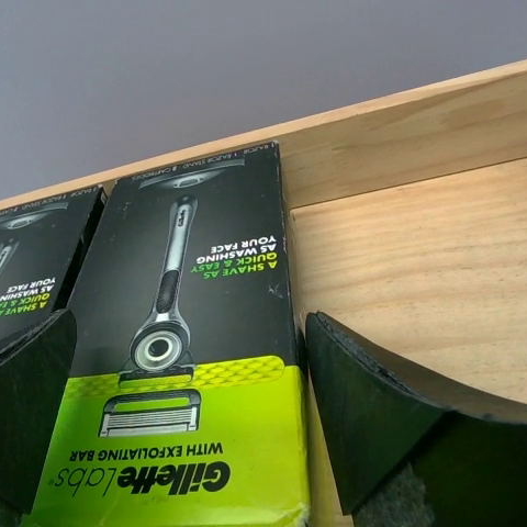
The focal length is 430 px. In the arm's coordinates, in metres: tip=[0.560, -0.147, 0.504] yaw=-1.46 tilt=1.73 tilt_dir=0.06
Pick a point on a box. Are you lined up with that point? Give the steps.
Box: pixel (9, 268)
Where the gripper would land if lowered straight down: (196, 328)
Error right in the picture ≈ -0.102 m
Error up in the picture ≈ 0.063 m
Picture right, in the arm's axes = (cos(yaw), sin(yaw)) = (cos(-1.46), sin(-1.46)) = (0.111, -0.994)
Picture up, in the arm's axes = (-sin(yaw), cos(yaw)) = (0.994, 0.111)
Move = error right × picture right + error up × picture up = -0.102 × (0.111, -0.994) + 0.063 × (0.994, 0.111) = (0.051, 0.108) m
New position = tip + move = (0.560, -0.147) + (0.051, 0.108) = (0.611, -0.039) m
Distance to move = √(0.051² + 0.108²) = 0.119 m
Lined up (within 0.02 m)? 0.119 ≥ 0.02, so no
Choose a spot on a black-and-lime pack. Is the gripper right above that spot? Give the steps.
Black-and-lime pack: pixel (180, 425)
Where the gripper would land if lowered straight down: (196, 328)
Error right in the picture ≈ -0.004 m
Error up in the picture ≈ -0.036 m
Picture right, in the arm's axes = (cos(yaw), sin(yaw)) = (cos(-1.46), sin(-1.46)) = (0.111, -0.994)
Picture up, in the arm's axes = (-sin(yaw), cos(yaw)) = (0.994, 0.111)
Move = error right × picture right + error up × picture up = -0.004 × (0.111, -0.994) + (-0.036) × (0.994, 0.111) = (-0.036, 0.000) m
New position = tip + move = (0.560, -0.147) + (-0.036, 0.000) = (0.524, -0.147) m
Distance to move = √((-0.036)² + 0.000²) = 0.036 m
Lined up (within 0.02 m)? 0.036 ≥ 0.02, so no
